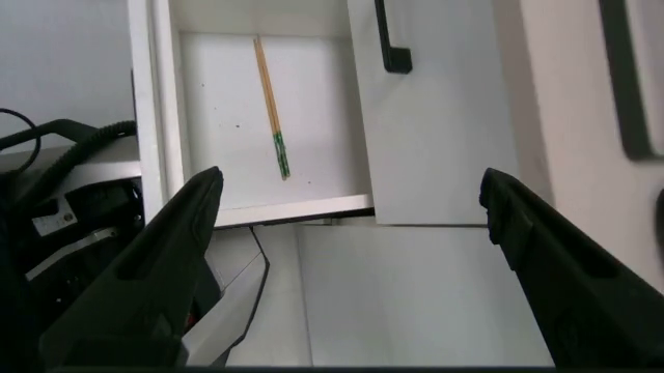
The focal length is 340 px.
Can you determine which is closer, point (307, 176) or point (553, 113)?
point (553, 113)

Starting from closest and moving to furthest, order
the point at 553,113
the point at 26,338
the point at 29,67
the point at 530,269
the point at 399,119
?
the point at 530,269
the point at 553,113
the point at 399,119
the point at 26,338
the point at 29,67

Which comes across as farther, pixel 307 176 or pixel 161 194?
pixel 307 176

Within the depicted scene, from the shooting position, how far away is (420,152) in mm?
286

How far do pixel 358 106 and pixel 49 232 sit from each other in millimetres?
578

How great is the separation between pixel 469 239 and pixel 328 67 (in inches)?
16.21

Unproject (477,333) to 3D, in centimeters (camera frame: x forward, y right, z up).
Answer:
(23.5, 10.4, -10.2)

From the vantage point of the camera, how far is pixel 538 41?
6.39 inches

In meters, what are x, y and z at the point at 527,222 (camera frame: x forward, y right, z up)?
(0.093, 0.055, -0.010)

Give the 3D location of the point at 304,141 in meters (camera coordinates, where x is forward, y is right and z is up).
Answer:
(0.543, -0.041, 0.074)

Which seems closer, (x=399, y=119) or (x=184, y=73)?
(x=399, y=119)

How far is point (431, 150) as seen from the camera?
0.890 ft

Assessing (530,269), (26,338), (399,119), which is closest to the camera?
(530,269)

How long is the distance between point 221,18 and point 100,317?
0.511 m

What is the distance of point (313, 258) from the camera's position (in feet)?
2.199

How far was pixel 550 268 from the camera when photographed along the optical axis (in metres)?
0.083

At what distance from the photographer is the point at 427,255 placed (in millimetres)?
288

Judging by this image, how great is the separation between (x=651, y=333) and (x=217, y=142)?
0.521m

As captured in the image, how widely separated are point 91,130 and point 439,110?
0.610m

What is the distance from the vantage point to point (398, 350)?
1.172ft

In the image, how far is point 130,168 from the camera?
59.8cm

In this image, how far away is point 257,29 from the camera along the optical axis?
1.707ft

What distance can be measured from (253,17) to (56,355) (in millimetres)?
520
